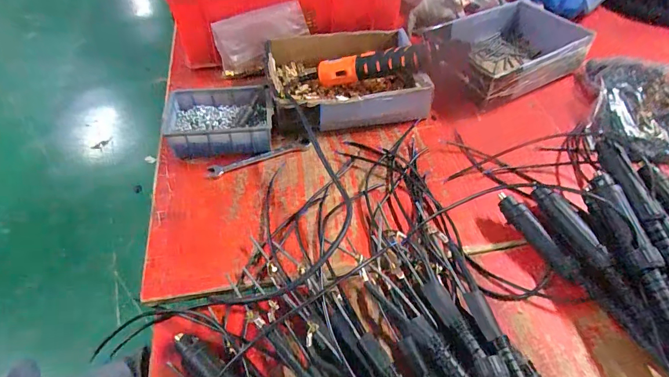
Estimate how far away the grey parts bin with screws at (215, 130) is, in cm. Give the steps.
Edges: (161, 126), (271, 119)
Physical span parallel to the image plane ≈ 15.9 cm
Apparent span = √((271 - 161)² + (126 - 119)²) = 110 px
Focal length ≈ 390 px
Distance = focal length × physical span / apparent span = 390 × 15.9 / 110 = 56.4 cm
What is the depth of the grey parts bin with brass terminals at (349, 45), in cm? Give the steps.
Edges: (272, 98), (432, 80)
Physical span parallel to the image plane ≈ 25.9 cm
Apparent span = √((432 - 272)² + (98 - 80)²) = 161 px
Distance = focal length × physical span / apparent span = 390 × 25.9 / 161 = 62.7 cm
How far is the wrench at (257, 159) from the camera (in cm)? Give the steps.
Edges: (206, 174), (310, 143)
Physical span parallel to the image plane ≈ 15.3 cm
Apparent span = √((310 - 206)² + (174 - 143)²) = 109 px
Distance = focal length × physical span / apparent span = 390 × 15.3 / 109 = 54.7 cm
